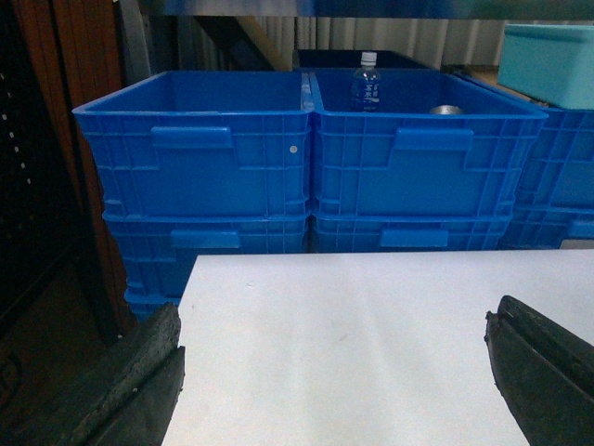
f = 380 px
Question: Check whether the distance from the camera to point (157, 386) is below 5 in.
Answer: yes

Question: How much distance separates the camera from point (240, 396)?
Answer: roughly 14.3 in

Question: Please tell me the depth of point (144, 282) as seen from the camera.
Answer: roughly 24.5 in

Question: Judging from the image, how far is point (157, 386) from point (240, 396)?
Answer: roughly 12.0 in

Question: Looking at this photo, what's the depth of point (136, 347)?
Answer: roughly 3.2 in

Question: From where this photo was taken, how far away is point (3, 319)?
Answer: roughly 26.1 in

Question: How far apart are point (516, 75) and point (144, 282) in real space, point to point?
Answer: roughly 28.5 in

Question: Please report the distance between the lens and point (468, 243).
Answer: roughly 23.8 in

